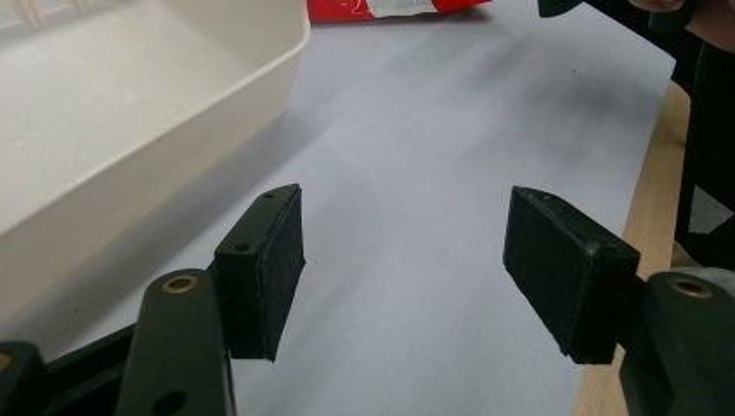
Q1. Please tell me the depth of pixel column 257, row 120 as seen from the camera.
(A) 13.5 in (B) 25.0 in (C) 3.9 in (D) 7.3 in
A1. D

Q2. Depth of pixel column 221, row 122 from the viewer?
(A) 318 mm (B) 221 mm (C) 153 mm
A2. C

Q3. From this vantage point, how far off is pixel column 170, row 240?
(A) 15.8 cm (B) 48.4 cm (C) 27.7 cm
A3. A

